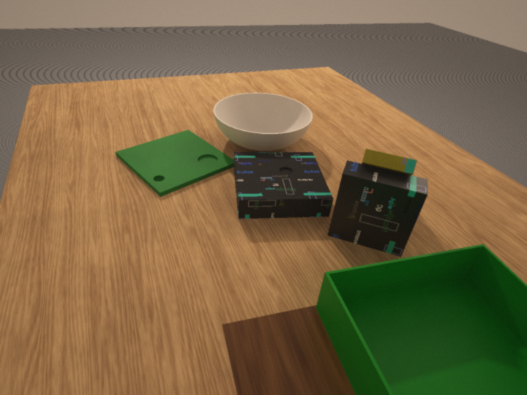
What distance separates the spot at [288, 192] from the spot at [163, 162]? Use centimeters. 24.3
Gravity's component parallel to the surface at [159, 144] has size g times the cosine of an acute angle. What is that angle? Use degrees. 90
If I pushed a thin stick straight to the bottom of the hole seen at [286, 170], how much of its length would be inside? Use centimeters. 0.3
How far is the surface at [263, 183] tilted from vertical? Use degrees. 90
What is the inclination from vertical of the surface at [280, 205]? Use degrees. 0
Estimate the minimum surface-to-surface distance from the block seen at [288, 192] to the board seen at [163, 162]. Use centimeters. 0.6
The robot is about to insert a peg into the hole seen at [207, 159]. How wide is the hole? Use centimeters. 3.7
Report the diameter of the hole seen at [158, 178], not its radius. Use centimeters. 1.9
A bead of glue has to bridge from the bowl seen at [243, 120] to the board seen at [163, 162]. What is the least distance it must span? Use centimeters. 2.9
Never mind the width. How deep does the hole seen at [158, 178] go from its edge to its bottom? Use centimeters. 0.6
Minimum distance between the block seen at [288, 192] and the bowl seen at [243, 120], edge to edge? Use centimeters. 2.1
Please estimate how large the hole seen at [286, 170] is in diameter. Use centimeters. 2.3
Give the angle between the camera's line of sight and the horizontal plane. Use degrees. 37
